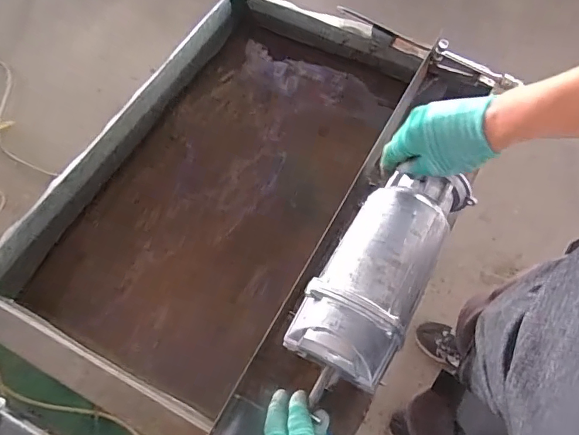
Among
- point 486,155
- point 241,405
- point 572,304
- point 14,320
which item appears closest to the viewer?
point 572,304

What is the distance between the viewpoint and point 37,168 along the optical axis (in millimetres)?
1803

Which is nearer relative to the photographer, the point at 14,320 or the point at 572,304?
the point at 572,304

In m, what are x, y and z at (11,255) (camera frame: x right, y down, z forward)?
(-0.420, 0.060, 0.736)

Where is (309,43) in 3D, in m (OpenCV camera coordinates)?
(0.046, -0.358, 0.929)

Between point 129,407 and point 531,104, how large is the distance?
1.956 feet

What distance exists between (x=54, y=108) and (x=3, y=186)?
351 millimetres

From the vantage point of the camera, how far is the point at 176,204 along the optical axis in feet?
2.574

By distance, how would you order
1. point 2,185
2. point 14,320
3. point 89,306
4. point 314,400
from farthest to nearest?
point 2,185 → point 89,306 → point 14,320 → point 314,400

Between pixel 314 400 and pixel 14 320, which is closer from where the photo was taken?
pixel 314 400

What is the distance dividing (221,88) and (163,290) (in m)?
0.434

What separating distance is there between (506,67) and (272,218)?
7.675ft

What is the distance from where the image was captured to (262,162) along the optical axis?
2.678 feet

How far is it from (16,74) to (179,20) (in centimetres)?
67.7

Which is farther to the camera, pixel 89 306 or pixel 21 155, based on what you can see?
pixel 21 155

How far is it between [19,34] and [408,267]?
241.2 cm

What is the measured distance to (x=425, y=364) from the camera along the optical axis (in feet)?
4.341

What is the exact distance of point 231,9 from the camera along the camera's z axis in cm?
94.4

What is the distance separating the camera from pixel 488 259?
145.6cm

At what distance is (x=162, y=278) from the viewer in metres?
0.773

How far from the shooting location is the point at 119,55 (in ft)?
6.623

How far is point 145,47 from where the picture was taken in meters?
2.033

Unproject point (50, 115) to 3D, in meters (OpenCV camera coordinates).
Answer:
(-0.915, -0.392, 1.874)
